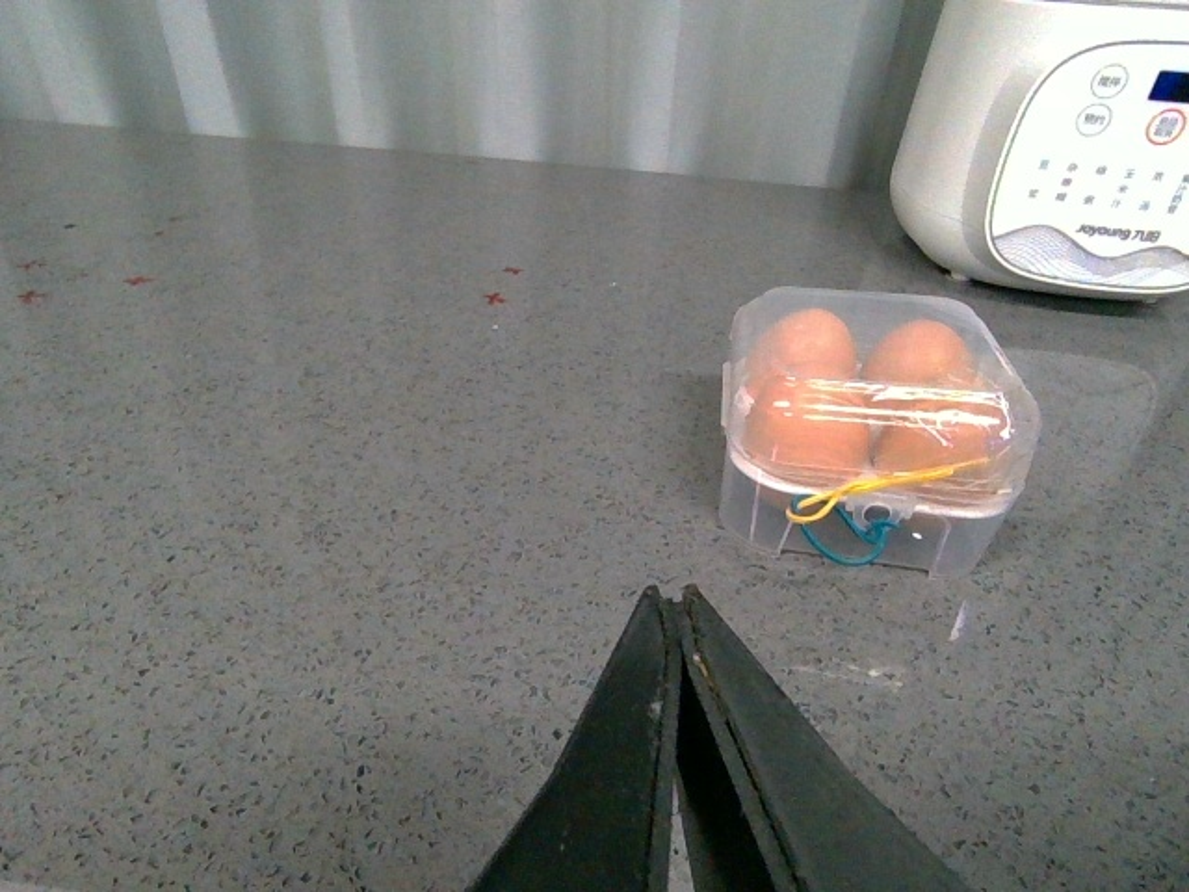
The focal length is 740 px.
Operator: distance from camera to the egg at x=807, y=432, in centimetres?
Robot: 24.4 cm
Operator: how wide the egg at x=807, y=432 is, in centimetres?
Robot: 4.1 cm
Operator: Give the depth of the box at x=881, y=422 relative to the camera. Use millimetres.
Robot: 242 mm
